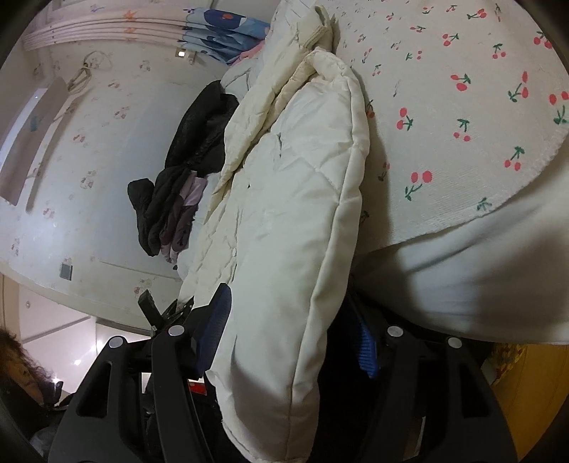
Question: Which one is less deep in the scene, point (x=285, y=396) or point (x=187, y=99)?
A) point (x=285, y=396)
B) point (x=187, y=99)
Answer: A) point (x=285, y=396)

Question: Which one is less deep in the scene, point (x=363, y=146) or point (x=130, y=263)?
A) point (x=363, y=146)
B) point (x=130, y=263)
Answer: A) point (x=363, y=146)

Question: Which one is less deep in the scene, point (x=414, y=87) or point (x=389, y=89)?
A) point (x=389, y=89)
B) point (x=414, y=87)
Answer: B) point (x=414, y=87)

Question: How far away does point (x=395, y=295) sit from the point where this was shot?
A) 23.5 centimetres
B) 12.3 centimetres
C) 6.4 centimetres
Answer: B) 12.3 centimetres

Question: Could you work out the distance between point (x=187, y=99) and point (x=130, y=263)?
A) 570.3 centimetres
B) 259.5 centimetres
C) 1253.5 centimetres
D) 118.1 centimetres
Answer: D) 118.1 centimetres

